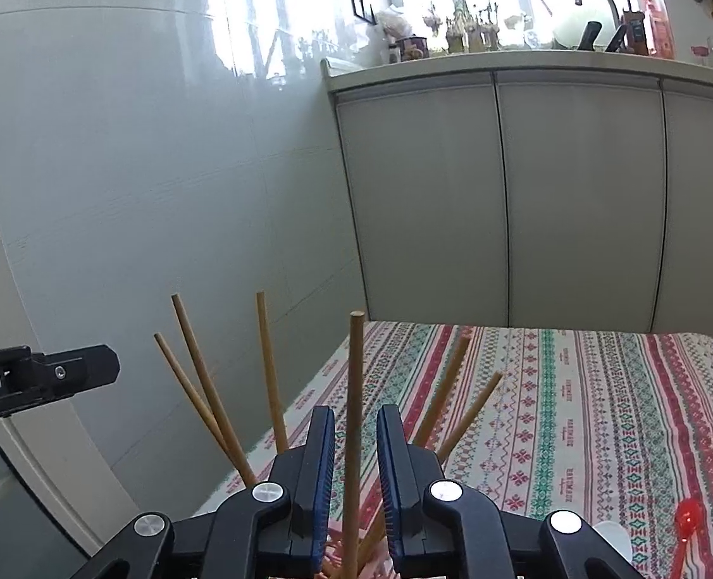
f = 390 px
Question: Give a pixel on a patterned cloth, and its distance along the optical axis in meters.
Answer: (596,424), 0.35 meters

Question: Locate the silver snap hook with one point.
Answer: no silver snap hook in this image

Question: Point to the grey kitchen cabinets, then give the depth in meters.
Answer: (577,202), 0.79 meters

